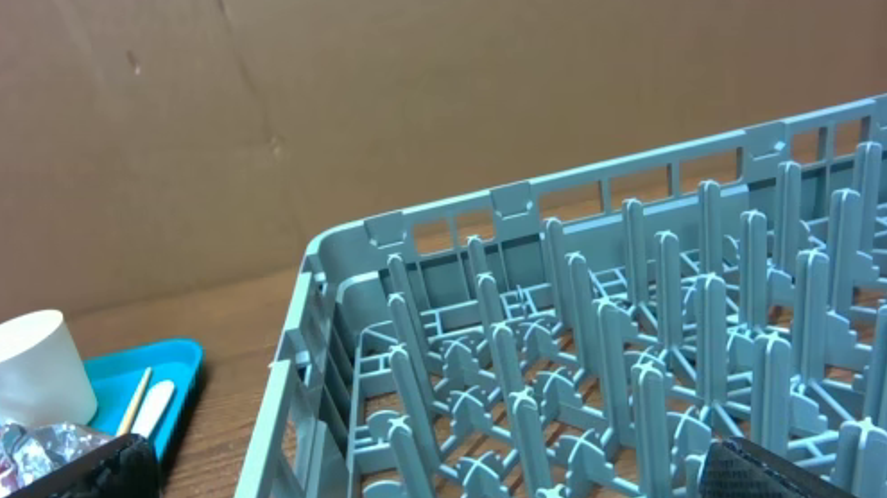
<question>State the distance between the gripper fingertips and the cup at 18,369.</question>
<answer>About 41.0 centimeters</answer>
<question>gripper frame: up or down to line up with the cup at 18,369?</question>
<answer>Down</answer>
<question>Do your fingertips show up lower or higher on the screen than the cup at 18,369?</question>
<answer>Lower</answer>
